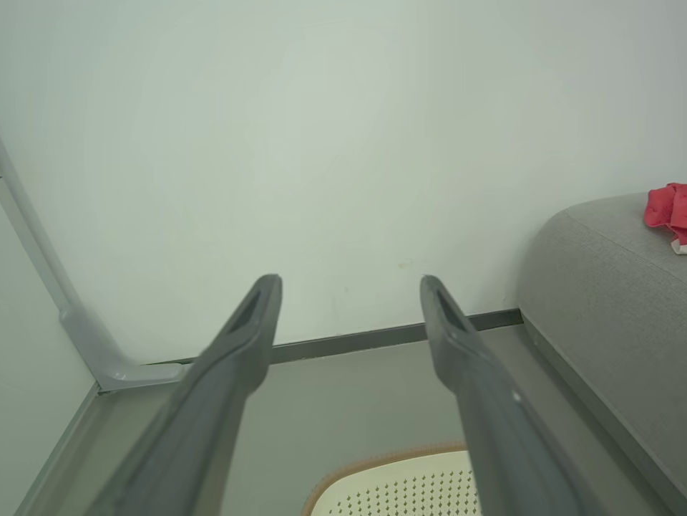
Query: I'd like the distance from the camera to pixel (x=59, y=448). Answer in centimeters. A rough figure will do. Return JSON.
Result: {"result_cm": 54}
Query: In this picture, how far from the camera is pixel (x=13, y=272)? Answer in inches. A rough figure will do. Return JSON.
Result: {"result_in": 20}
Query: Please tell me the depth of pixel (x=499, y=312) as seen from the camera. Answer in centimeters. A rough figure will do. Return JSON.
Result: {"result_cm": 80}
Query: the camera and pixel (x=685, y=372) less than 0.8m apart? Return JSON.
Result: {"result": true}
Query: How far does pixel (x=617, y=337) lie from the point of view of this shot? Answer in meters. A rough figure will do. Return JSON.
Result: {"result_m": 0.48}
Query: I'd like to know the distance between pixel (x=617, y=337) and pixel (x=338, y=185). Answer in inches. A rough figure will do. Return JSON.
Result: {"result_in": 20}
